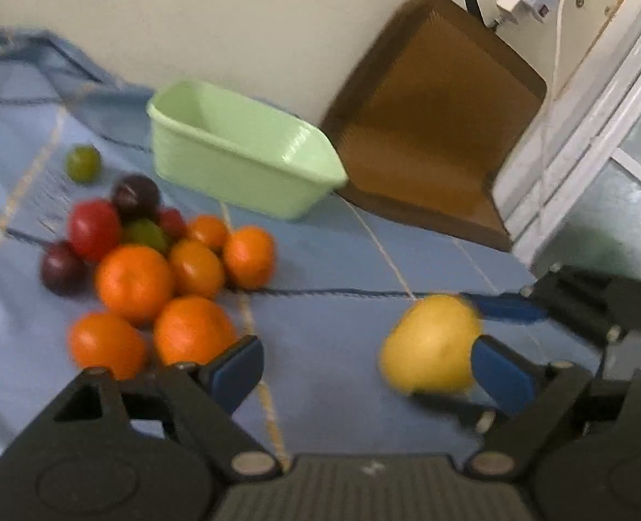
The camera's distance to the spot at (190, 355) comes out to 0.167 metres.
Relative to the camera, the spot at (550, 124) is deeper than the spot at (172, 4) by 0.298 metres.
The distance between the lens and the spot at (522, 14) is 0.447 metres.
